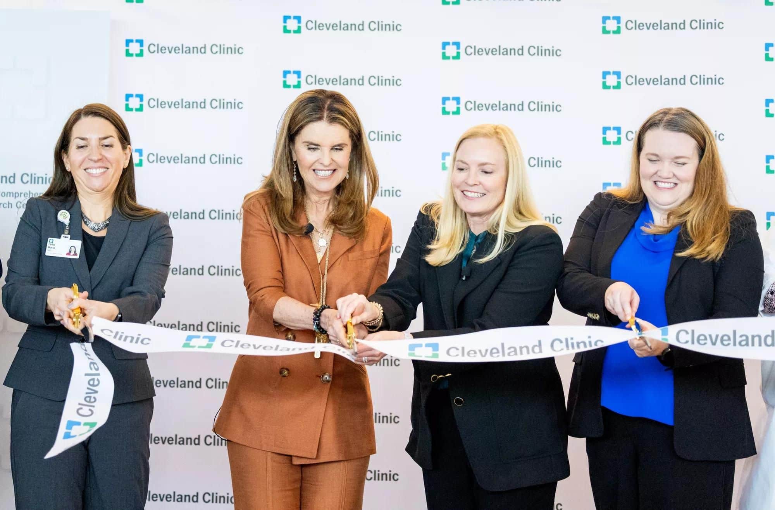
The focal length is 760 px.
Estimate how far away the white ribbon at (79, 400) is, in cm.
260.7
